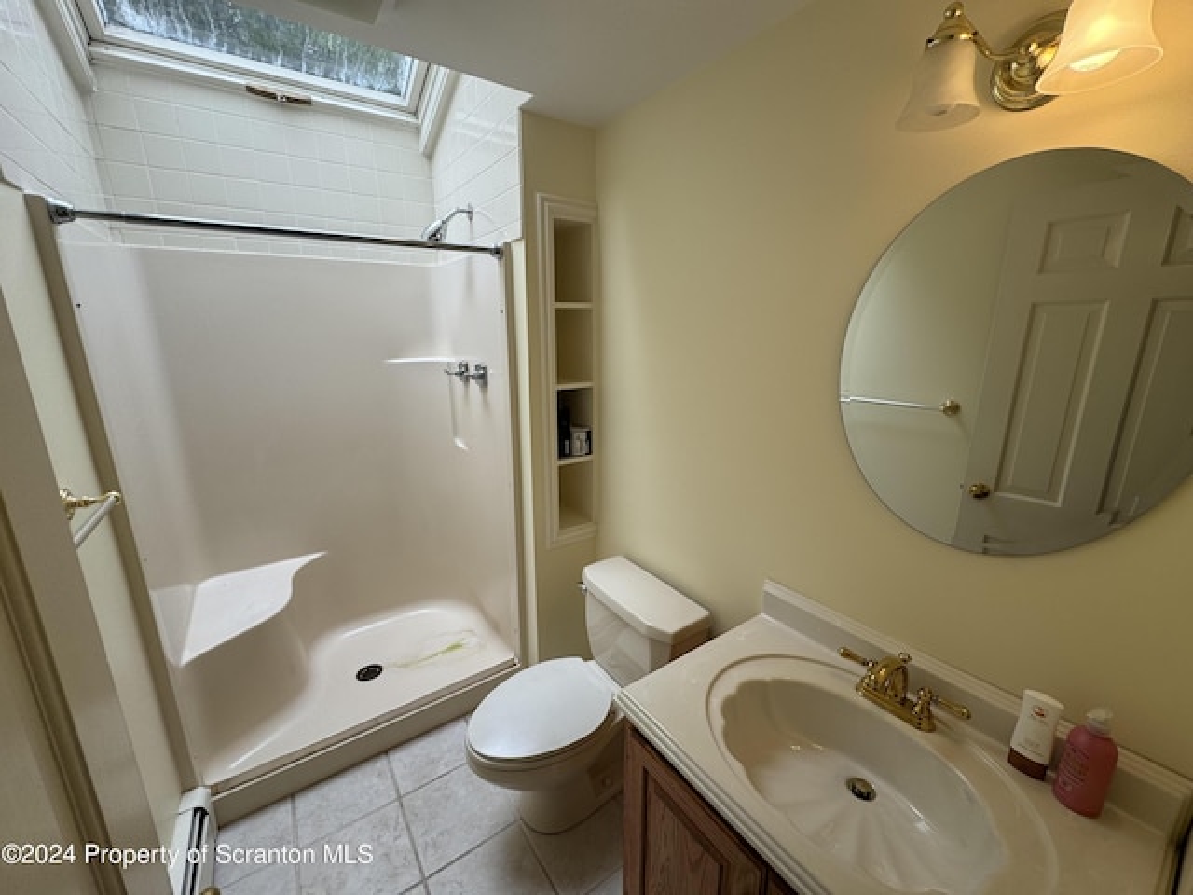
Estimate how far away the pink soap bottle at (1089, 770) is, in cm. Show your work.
Endpoints: (1102, 709), (1072, 811)
Physical size ≈ 16.2 cm
Size in pixels = sqrt((1102 - 1072)^2 + (811 - 709)^2) = 106 px
Focal length ≈ 470 px
Distance = focal length * physical size / size in pixels = 470 * 16.2 / 106 = 71.8 cm
